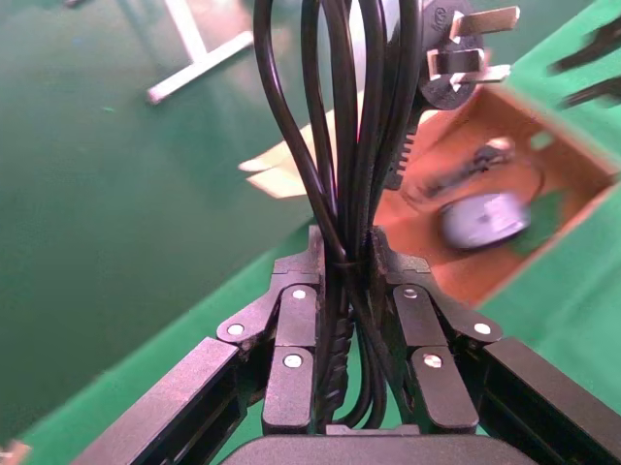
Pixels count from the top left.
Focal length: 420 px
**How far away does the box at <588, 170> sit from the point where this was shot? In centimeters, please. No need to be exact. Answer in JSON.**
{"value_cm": 45}

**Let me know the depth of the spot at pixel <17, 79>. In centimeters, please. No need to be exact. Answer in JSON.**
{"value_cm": 73}

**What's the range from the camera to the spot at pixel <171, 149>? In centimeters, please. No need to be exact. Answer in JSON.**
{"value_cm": 61}

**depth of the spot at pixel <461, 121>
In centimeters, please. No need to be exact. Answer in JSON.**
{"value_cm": 53}

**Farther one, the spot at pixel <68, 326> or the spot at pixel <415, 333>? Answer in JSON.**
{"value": "spot at pixel <68, 326>"}

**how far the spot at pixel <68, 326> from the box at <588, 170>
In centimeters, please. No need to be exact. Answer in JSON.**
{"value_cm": 64}

